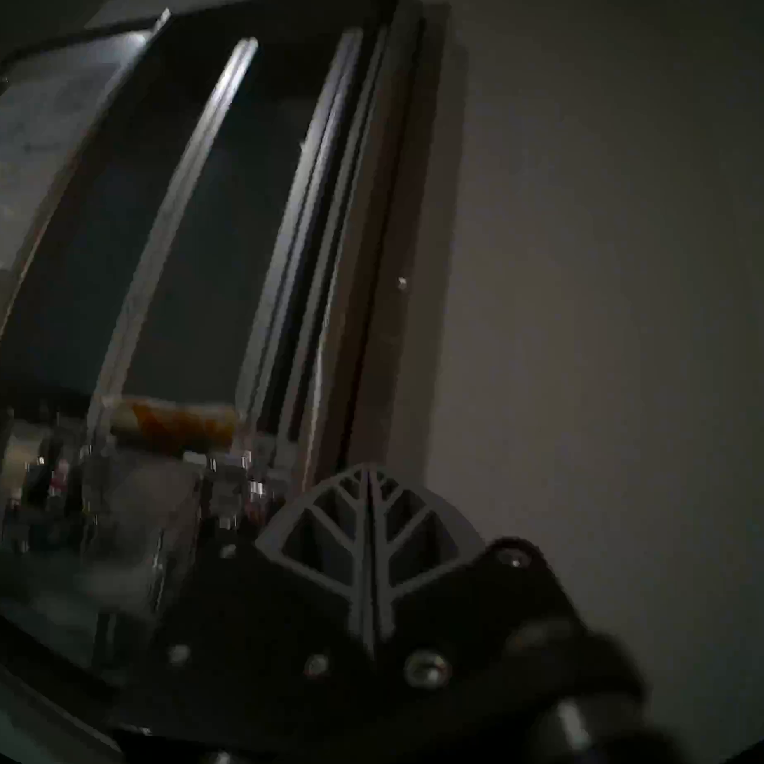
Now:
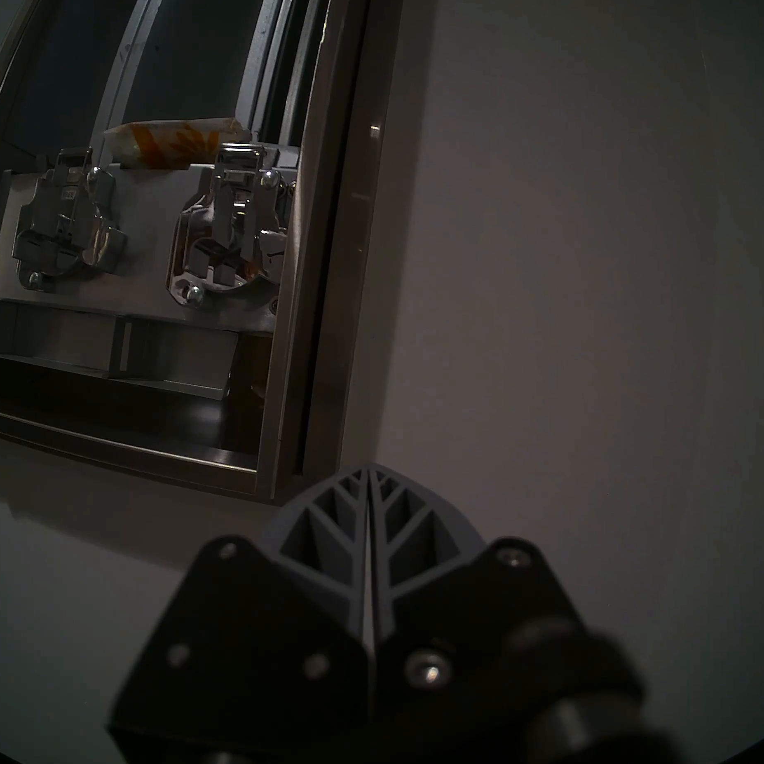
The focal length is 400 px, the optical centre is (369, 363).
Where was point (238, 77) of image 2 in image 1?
[242, 351]
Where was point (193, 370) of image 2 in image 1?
hidden
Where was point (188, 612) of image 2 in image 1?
on the gripper
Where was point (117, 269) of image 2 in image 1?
[107, 558]
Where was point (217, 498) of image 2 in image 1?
out of view
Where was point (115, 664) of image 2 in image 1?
out of view
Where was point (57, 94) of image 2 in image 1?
[64, 336]
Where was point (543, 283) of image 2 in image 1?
[573, 590]
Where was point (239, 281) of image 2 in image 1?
hidden
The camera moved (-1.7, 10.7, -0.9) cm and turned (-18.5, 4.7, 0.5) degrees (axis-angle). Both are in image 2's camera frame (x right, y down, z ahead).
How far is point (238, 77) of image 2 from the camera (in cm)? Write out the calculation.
Same point in image 1: (242, 351)
Lens distortion: too large to triangulate
Estimated depth ≈ 25.2 cm
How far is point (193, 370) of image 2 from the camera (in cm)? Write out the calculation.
Same point in image 1: hidden, so can't triangulate
Estimated depth ≈ 24.6 cm
